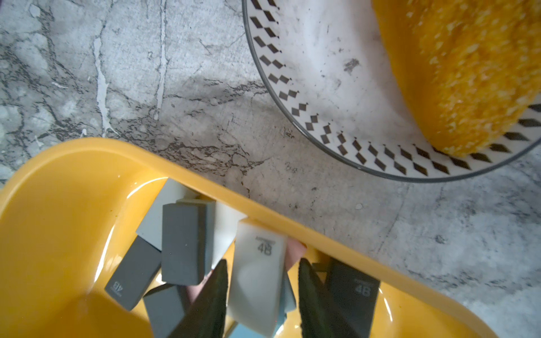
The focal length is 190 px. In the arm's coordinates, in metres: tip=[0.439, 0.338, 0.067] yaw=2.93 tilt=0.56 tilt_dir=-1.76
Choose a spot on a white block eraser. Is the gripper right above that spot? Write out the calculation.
White block eraser: at (258, 286)
Spot straight below the gripper: (265, 272)
Gap right in the picture ≈ -0.004 m
Gap up in the picture ≈ -0.007 m
Picture right, in the arm's axes = (cos(yaw), sin(yaw)) = (cos(2.93), sin(2.93)) = (-0.978, 0.210)
Picture up, in the arm's axes = (-sin(yaw), cos(yaw)) = (-0.210, -0.978)
Move = gap right × picture right + gap up × picture up = -0.004 × (-0.978, 0.210) + (-0.007) × (-0.210, -0.978) = (0.005, 0.006) m
Target = tip + move = (0.439, 0.338) + (0.005, 0.006) = (0.444, 0.344) m
Length of the move = √(0.005² + 0.006²) = 0.008 m
Lined up (within 0.02 m)? 0.008 < 0.02, so yes
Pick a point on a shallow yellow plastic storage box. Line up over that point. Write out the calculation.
Shallow yellow plastic storage box: at (58, 210)
Spot straight below the gripper: (265, 272)
Gap right in the picture ≈ -0.117 m
Gap up in the picture ≈ 0.026 m
Picture right, in the arm's axes = (cos(yaw), sin(yaw)) = (cos(2.93), sin(2.93)) = (-0.978, 0.210)
Picture up, in the arm's axes = (-sin(yaw), cos(yaw)) = (-0.210, -0.978)
Move = gap right × picture right + gap up × picture up = -0.117 × (-0.978, 0.210) + 0.026 × (-0.210, -0.978) = (0.109, -0.050) m
Target = tip + move = (0.439, 0.338) + (0.109, -0.050) = (0.548, 0.288) m
Length of the move = √(0.109² + (-0.050)²) = 0.120 m
Lined up to begin with (within 0.02 m)? 0.120 ≥ 0.02, so no
